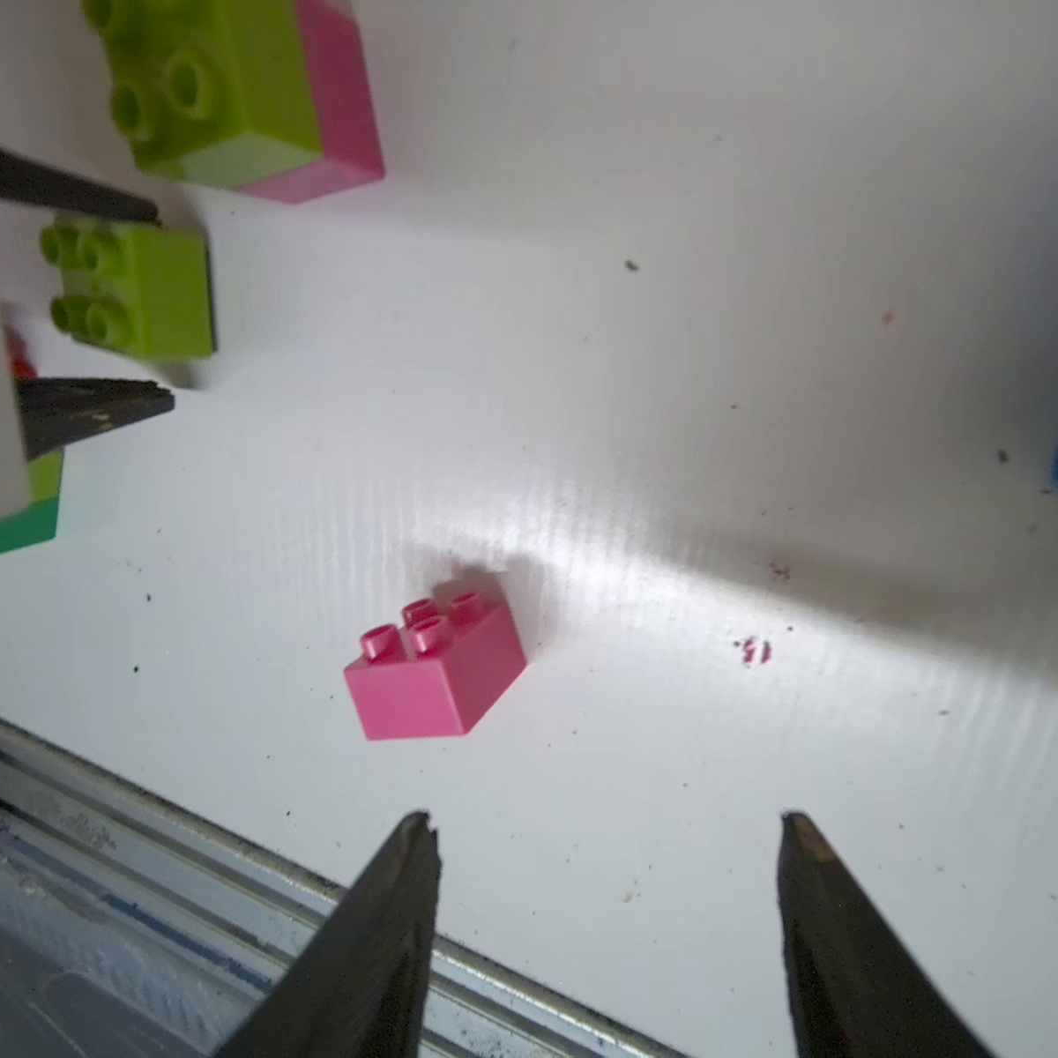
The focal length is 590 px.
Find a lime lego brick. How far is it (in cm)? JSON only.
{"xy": [213, 112], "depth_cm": 11.1}
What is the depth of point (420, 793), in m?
0.189
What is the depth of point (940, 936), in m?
0.148
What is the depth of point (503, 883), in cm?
18.8
